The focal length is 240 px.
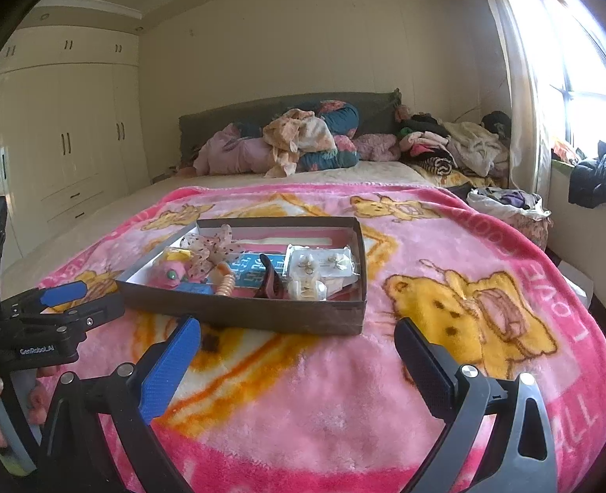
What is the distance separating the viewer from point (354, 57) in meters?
1.704

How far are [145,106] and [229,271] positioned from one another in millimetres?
3133

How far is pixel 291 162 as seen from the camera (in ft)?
3.953

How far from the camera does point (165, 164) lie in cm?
242.0

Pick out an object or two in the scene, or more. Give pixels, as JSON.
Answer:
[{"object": "bed", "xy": [260, 181]}]

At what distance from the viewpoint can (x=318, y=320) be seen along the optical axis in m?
0.202

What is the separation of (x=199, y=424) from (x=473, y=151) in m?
1.812

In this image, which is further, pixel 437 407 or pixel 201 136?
pixel 201 136

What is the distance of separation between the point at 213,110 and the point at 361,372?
2524 millimetres

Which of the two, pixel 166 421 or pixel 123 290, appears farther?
pixel 123 290

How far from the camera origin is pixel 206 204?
681 mm

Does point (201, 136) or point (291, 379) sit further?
point (201, 136)

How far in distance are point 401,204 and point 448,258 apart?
28.6 centimetres

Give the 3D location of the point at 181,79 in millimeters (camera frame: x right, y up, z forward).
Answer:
(-1338, 1876, 1960)

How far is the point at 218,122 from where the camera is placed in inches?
78.33

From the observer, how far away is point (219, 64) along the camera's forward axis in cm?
186.9

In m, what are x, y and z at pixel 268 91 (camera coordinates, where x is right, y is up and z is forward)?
(-0.322, 1.500, 1.971)

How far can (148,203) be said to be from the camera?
3.208ft
